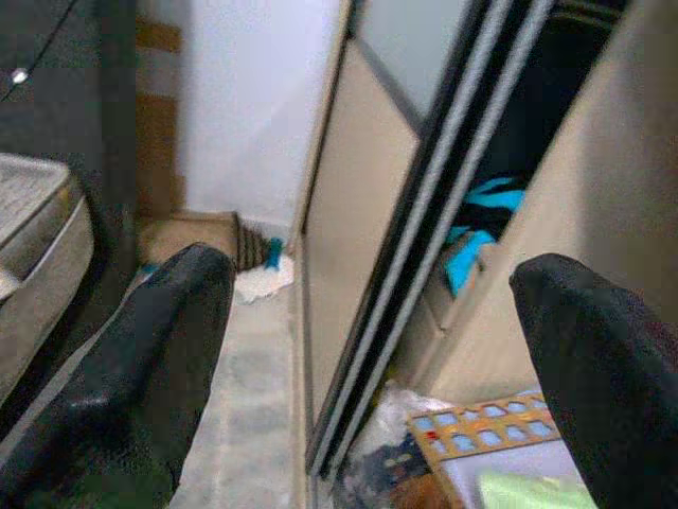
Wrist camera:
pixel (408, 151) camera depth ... 22.3 in
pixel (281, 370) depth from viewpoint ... 42.9 in
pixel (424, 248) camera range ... 20.2 in
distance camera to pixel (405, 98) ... 24.1 in
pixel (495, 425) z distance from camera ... 23.7 in
